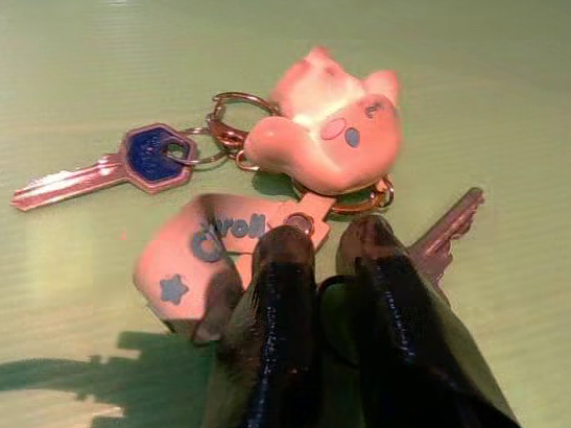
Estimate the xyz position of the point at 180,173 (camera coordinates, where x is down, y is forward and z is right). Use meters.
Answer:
(-0.012, 0.124, -0.031)

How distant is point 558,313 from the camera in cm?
11.5

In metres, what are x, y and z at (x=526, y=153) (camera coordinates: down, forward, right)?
(-0.021, 0.148, 0.086)

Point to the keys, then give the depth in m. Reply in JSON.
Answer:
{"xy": [274, 166], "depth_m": 0.121}

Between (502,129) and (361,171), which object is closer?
(361,171)

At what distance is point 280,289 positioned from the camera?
0.07 metres

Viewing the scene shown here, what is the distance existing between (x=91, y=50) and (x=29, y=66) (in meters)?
0.02

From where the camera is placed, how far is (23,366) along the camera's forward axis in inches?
3.72

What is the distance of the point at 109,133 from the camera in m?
0.14

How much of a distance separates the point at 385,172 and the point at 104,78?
0.10 metres

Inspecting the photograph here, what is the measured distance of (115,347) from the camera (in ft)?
0.32

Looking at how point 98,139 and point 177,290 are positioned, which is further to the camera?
point 98,139

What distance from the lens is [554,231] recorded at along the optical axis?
131 mm

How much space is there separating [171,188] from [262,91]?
0.05 metres

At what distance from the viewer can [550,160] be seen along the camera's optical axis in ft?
0.49

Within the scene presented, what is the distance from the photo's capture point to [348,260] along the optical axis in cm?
9.8

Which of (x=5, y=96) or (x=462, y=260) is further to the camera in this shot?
(x=5, y=96)

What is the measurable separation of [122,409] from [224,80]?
11.0cm
